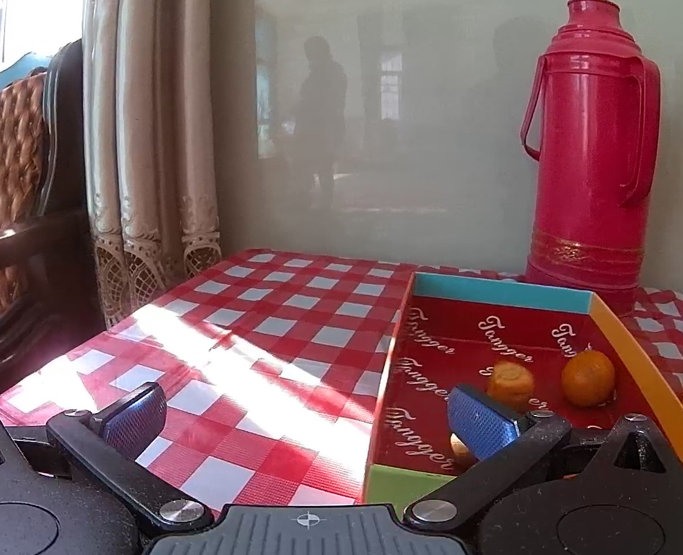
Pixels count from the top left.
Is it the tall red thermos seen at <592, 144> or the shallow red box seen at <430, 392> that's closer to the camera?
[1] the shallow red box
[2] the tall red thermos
1
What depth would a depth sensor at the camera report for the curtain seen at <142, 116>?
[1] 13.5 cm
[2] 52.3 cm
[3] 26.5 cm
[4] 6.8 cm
2
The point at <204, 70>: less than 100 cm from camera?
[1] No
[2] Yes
2
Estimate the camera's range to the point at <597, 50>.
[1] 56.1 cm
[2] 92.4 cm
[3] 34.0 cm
3
